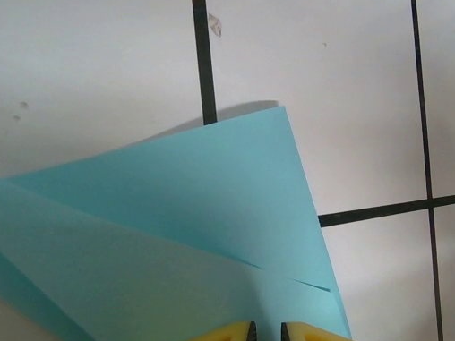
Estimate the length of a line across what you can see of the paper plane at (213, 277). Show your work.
True size ≈ 8.0 cm
Edge pixels: (31, 318), (327, 253)
Apparent size = sqrt((327 - 31)^2 + (318 - 253)^2) = 303 px
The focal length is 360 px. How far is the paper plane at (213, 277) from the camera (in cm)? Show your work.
Depth = focal length * true size / apparent size = 360 * 8.0 / 303 = 9.5 cm
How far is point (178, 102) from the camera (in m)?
0.087
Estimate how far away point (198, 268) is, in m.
0.089
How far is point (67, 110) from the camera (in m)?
0.073
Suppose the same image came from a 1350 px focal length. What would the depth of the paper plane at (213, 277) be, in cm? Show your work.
Depth = focal length * true size / apparent size = 1350 * 8.0 / 303 = 35.6 cm
